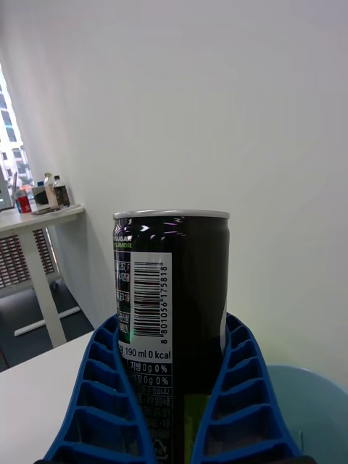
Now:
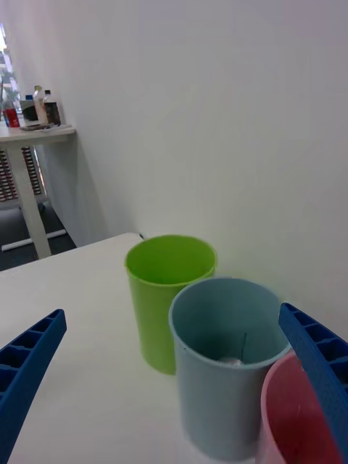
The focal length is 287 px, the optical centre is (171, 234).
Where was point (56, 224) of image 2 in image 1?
[70, 301]
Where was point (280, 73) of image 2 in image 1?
[285, 134]
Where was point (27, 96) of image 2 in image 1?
[38, 183]
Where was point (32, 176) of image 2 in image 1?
[44, 256]
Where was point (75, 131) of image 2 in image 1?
[83, 210]
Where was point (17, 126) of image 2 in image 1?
[29, 211]
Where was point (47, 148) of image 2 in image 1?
[58, 227]
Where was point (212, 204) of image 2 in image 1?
[232, 271]
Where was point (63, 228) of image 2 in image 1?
[77, 305]
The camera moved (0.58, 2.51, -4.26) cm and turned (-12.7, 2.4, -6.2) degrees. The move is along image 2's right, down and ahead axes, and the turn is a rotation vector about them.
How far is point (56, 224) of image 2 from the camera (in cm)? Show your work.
Match in image 1: (70, 301)
Lens distortion: small
With the camera's turn undone = (70, 301) rotated by (12.7, -2.4, 6.2) degrees = (55, 225)
Shift in x = 55 - 56 = -1 px, too small to triangulate
Estimated depth ≈ 305.2 cm
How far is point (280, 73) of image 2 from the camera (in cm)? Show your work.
Match in image 1: (285, 134)
Lens distortion: small
With the camera's turn undone = (285, 134) rotated by (12.7, -2.4, 6.2) degrees = (297, 72)
Shift in x = 297 - 280 = 17 px
Pixels from centre = 297 - 171 = 126 px
Depth = (focal length * move right - pixels from centre * move ahead) / shift = (287 * 0.58 - 126 * (-4.26)) / 17 = (166.46 - (-536.76)) / 17 = 703.22 / 17 = 41.4 cm
